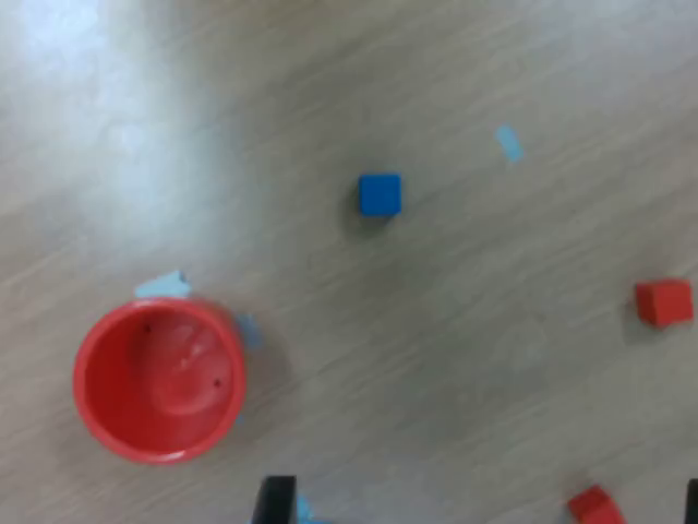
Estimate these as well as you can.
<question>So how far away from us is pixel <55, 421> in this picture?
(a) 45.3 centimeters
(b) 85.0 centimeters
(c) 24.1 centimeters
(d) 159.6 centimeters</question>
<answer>a</answer>
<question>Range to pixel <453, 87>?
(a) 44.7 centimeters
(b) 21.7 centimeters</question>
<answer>a</answer>
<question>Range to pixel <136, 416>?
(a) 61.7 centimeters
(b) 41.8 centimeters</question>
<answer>b</answer>
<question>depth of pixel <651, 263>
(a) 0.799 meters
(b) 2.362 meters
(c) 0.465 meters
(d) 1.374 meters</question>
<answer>c</answer>
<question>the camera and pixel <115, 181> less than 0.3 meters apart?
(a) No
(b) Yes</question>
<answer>a</answer>
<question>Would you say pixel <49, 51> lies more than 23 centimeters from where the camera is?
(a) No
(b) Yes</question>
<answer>b</answer>
